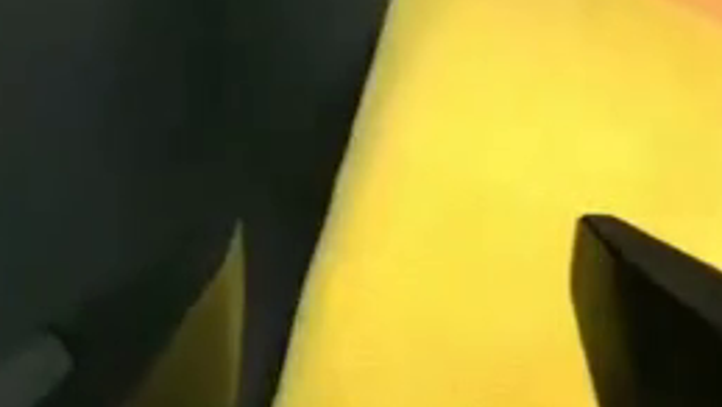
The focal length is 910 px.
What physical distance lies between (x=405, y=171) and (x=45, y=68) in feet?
0.298

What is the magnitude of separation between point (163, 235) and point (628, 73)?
110mm

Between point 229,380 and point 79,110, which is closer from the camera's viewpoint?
point 229,380

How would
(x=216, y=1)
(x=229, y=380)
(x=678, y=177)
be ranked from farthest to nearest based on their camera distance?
(x=216, y=1) → (x=678, y=177) → (x=229, y=380)

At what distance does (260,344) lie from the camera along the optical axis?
186 millimetres

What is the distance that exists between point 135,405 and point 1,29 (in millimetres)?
170

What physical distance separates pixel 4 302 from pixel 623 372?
12.7cm

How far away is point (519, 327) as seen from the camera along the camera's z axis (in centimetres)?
16.7

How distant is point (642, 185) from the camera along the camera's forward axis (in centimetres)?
19.3

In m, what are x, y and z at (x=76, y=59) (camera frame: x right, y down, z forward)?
(-0.068, -0.034, 0.211)

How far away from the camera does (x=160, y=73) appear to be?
21.4 cm

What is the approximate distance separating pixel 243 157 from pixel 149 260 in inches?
1.33

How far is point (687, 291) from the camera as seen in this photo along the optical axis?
0.282 ft

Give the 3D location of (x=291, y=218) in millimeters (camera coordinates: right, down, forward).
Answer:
(-16, 3, 203)

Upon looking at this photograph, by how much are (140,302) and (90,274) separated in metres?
0.110

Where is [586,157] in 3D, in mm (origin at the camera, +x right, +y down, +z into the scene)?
(47, -10, 193)

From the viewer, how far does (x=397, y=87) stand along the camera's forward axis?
0.194m

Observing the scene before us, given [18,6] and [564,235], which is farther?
[18,6]

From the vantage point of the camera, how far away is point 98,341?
7.3cm

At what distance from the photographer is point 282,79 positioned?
0.729 feet

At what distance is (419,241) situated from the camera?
173 millimetres

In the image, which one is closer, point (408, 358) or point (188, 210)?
point (408, 358)

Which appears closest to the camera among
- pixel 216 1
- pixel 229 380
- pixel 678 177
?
pixel 229 380
